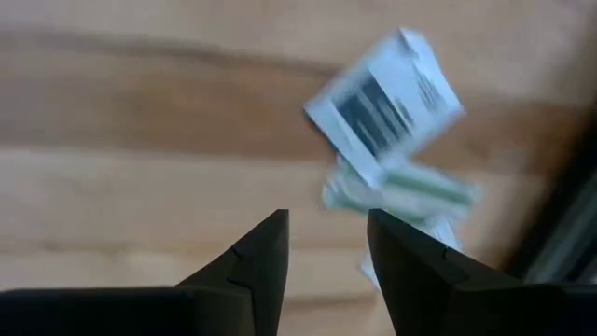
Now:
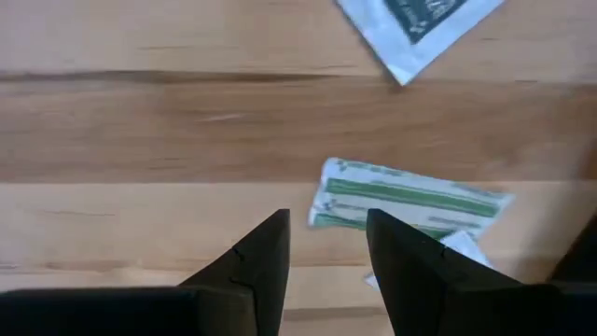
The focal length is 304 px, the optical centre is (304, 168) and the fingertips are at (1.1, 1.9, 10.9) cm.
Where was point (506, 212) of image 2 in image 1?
[474, 200]
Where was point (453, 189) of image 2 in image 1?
[433, 178]
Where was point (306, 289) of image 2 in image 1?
[303, 277]
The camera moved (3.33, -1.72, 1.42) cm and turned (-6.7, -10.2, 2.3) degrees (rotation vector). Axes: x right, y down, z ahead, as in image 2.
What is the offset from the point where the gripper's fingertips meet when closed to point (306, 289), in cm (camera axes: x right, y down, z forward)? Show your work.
Match in image 1: (303, 277)
Lens distortion: small
With the camera's turn undone = (303, 277) rotated by (6.7, 10.2, -2.3) degrees = (360, 239)
Disparity in x = 360 - 306 = 54 px
Pixels from centre = 360 - 304 = 56 px
Depth = (focal length × move right - pixels from centre × move ahead) / disparity = (304 × 3.33 - 56 × 1.42) / 54 = (1012.32 - 79.52) / 54 = 932.8 / 54 = 17.3 cm
Right of the camera = (x - centre x) × depth / focal length = (306 - 304) × 17.3 / 304 = 0.1 cm
Down from the camera = (y - centre y) × depth / focal length = (289 - 168) × 17.3 / 304 = 6.9 cm
Offset = (right, down, depth) - fingertips = (0.1, 6.9, 17.3) - (1.1, 1.9, 10.9) = (-1.0, 5.0, 6.4) cm
Would the fingertips close on that exact spot? no
